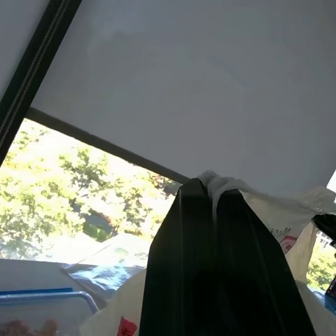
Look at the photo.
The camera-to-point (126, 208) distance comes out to 34.2 inches.
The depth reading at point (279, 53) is 34.4 inches.
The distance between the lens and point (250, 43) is 32.5 inches.
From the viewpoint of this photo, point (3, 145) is 23.2 inches away.
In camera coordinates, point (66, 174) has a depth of 29.8 inches.
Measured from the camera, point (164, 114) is 30.8 inches away.
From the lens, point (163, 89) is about 29.8 inches away.
